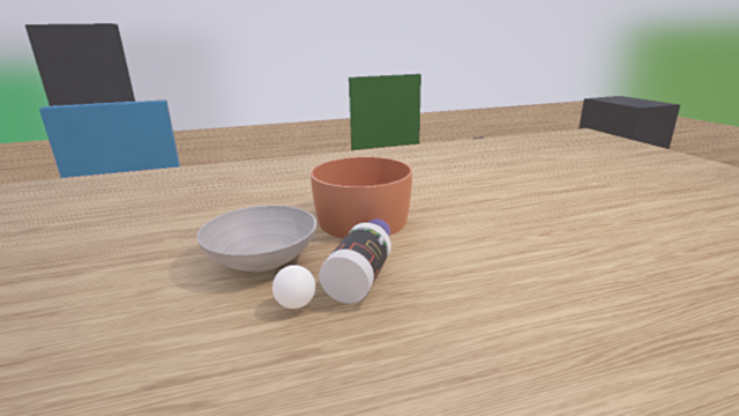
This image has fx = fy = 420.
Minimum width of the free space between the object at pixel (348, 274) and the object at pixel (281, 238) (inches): 1.4 inches
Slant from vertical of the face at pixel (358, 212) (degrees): 4°
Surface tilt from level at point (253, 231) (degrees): 43°
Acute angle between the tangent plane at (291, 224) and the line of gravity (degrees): 40°
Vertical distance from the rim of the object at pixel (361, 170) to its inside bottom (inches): 2.6 inches
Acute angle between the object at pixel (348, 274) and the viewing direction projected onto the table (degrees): 18°
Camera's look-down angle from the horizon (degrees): 22°
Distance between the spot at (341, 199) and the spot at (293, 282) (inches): 6.0 inches
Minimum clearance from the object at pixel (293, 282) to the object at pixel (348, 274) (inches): 0.2 inches
